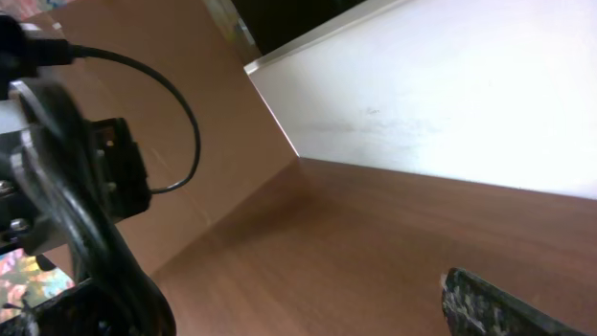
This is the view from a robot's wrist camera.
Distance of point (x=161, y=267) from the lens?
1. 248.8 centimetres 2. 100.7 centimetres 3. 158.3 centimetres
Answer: 2.
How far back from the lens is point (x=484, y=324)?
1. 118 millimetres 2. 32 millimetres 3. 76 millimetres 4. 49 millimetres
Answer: 3.
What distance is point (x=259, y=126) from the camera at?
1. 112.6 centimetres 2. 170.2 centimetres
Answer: 1.
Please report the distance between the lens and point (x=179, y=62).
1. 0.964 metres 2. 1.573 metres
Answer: 1.
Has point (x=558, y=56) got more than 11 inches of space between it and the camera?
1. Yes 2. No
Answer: 1.
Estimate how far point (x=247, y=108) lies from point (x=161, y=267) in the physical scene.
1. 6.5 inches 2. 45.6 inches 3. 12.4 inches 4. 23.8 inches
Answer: 4.
